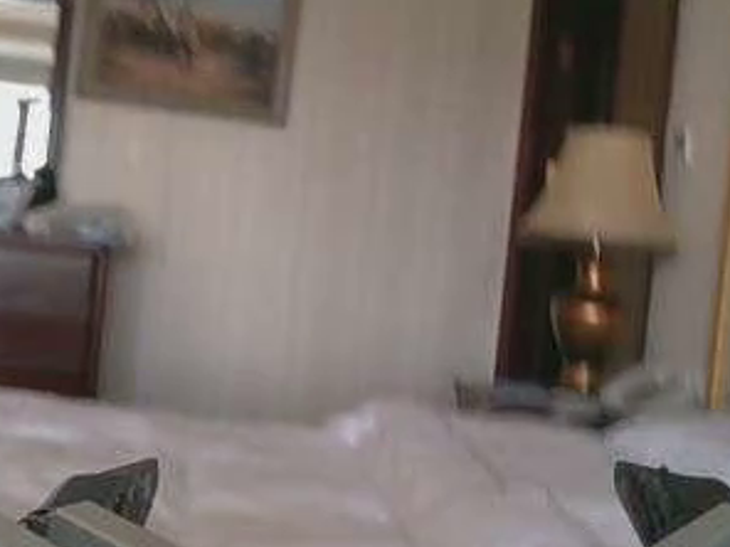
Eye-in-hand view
point [568, 338] depth from viewpoint: 8.8ft
point [8, 496] z-depth: 3.9ft
point [363, 530] depth from viewpoint: 3.9ft
